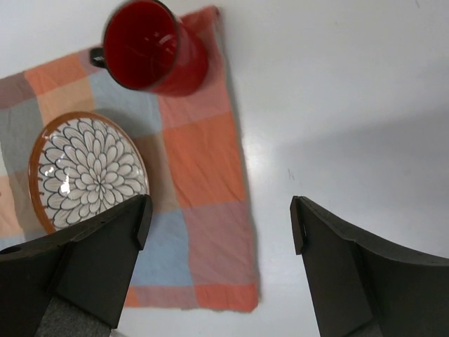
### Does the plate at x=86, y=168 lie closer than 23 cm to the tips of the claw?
no

